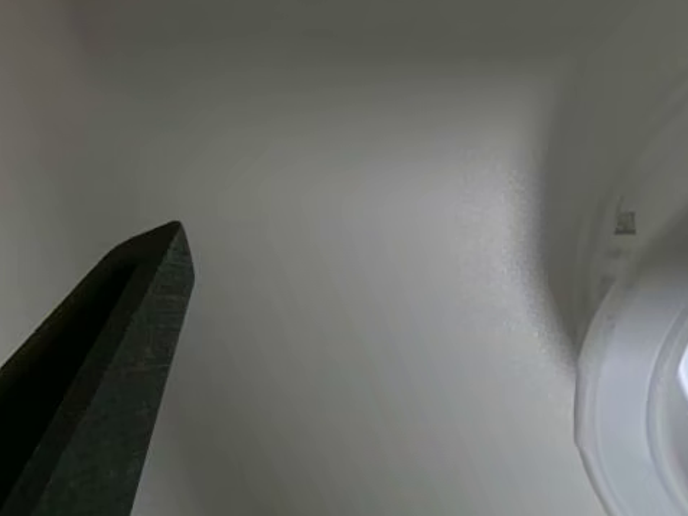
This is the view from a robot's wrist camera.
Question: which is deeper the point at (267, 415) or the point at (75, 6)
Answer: point at (267, 415)

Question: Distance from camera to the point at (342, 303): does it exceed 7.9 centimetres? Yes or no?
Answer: yes

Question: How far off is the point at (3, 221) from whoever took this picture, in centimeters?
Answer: 18.7

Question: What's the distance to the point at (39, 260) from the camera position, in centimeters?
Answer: 19.0

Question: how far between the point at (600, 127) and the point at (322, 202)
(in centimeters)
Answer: 5.1

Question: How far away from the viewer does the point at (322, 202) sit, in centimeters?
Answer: 17.1

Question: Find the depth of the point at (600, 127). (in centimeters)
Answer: 15.2

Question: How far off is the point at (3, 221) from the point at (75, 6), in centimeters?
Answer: 4.7

